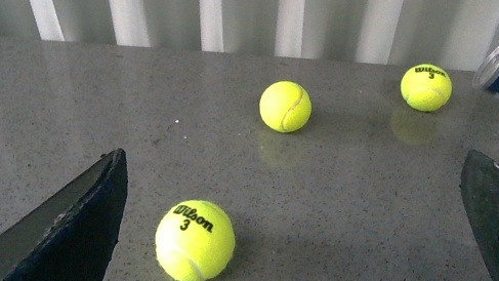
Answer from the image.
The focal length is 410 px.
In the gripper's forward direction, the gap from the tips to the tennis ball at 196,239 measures 0.144 metres.
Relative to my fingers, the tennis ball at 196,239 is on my left.
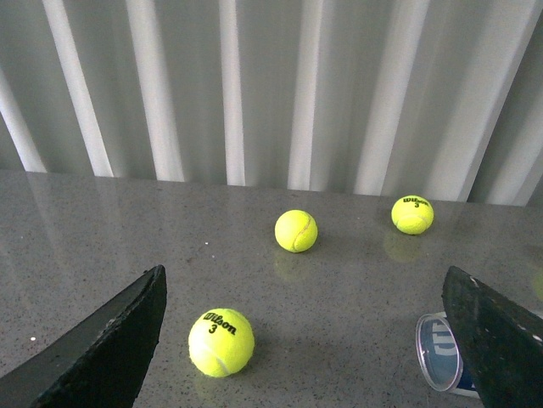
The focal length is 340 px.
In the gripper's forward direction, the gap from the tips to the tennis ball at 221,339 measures 0.145 metres.
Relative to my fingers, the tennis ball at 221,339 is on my left.
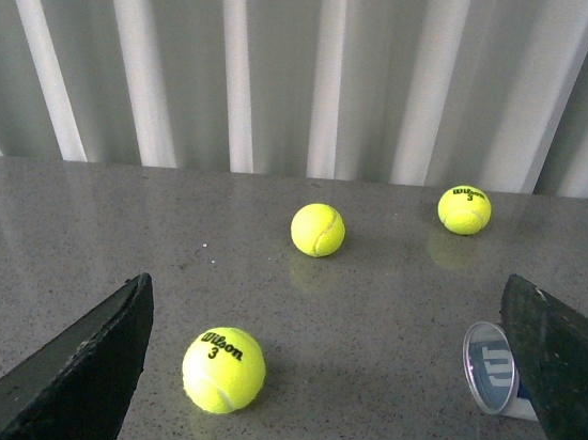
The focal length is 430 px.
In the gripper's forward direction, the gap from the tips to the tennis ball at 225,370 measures 0.143 metres.
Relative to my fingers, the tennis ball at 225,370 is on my left.
